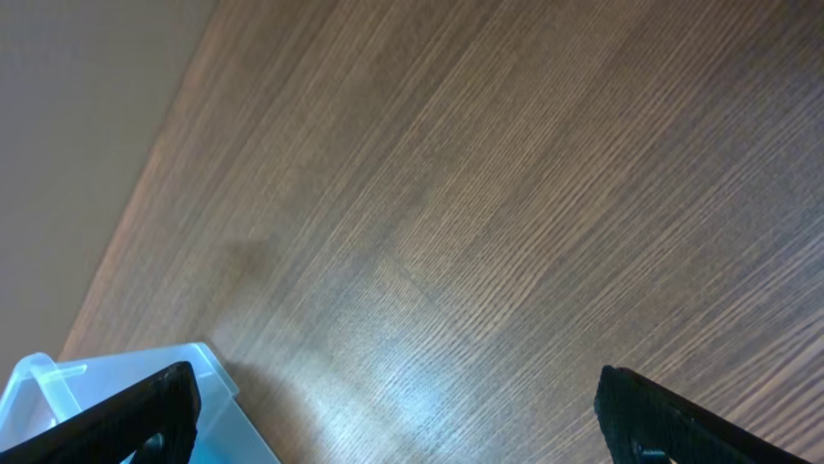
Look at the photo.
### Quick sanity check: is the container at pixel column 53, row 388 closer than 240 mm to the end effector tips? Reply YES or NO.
NO

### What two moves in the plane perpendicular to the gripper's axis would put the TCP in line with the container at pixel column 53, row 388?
244 mm left, then 145 mm down

